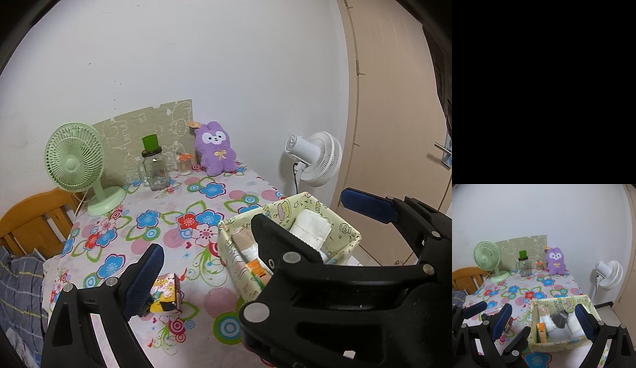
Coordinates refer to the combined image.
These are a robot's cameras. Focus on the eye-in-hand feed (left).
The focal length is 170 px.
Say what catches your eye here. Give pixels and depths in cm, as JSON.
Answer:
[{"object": "small printed pack", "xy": [165, 294], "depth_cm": 24.1}]

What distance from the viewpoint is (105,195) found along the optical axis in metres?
0.53

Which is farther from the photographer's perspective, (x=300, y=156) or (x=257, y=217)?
(x=300, y=156)

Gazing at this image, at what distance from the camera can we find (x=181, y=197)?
1.726 ft

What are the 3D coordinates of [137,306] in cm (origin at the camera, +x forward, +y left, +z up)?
(7.0, 4.8, -5.8)

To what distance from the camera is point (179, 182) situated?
0.60m

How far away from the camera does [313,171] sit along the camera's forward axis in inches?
29.34

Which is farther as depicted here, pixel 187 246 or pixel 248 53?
pixel 248 53

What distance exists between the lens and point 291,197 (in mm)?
315

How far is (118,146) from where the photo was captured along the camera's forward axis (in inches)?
22.11

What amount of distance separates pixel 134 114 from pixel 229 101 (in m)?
0.39

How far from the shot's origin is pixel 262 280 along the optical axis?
0.22 metres

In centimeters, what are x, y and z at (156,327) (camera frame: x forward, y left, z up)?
(20.8, 11.8, -21.2)

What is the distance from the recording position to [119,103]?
48.1 cm

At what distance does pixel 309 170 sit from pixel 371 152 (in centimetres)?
56.7

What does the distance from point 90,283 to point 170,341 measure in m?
0.23

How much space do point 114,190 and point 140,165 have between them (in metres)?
0.15

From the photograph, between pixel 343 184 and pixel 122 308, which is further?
pixel 343 184
